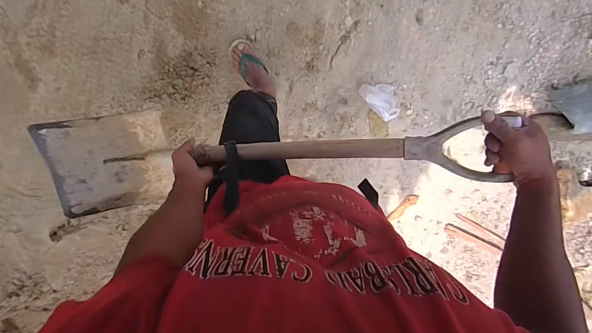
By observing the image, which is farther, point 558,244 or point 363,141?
point 363,141

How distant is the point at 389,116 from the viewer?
1413 mm

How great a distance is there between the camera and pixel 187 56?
4.081 feet

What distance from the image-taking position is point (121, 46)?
1.223 metres

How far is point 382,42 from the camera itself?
138.7 centimetres

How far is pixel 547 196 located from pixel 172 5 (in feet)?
4.153

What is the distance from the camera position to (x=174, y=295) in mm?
244

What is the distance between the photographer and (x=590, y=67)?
132.3 cm

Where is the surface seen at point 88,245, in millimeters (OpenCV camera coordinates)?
(-751, 285, 1213)

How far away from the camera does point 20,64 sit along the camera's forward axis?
1.122 metres

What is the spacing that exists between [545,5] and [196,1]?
4.554 feet

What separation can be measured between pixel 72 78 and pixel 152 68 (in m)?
0.267

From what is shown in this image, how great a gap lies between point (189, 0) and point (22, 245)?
1.051 m

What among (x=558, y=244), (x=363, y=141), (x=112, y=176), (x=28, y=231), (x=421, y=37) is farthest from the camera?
(x=421, y=37)

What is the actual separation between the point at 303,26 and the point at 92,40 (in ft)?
2.526

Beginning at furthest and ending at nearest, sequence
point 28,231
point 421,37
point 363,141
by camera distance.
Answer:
point 421,37 → point 28,231 → point 363,141

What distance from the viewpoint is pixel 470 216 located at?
1.508 m

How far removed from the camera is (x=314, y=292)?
0.863 feet

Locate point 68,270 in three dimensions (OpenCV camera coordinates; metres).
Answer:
(-0.807, 0.368, 1.183)

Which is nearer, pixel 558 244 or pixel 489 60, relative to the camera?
pixel 558 244

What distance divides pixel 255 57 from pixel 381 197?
0.803 metres

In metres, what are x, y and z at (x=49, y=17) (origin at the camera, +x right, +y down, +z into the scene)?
(-0.832, -0.502, 1.129)

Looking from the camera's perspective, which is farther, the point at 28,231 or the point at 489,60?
the point at 489,60
